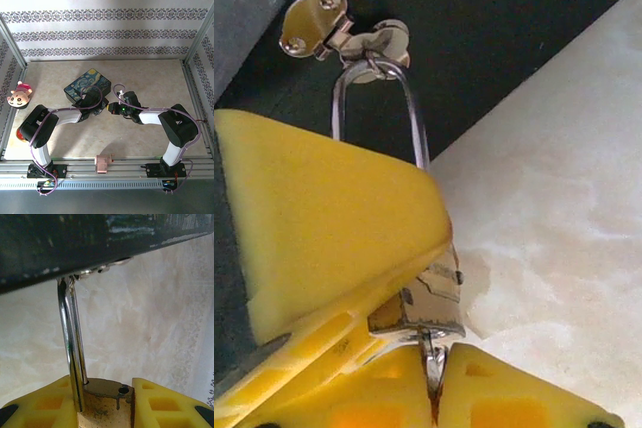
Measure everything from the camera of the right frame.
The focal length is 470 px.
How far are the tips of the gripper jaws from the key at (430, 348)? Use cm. 1.0
